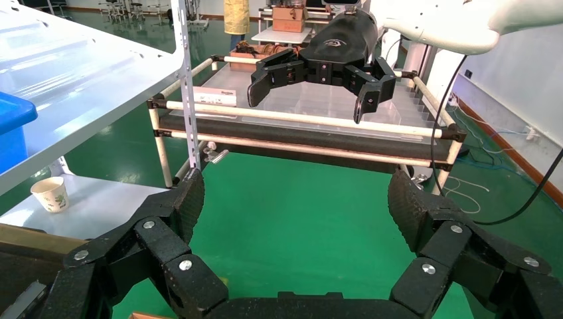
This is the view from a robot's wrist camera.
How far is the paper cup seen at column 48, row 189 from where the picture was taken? Around 77.5cm
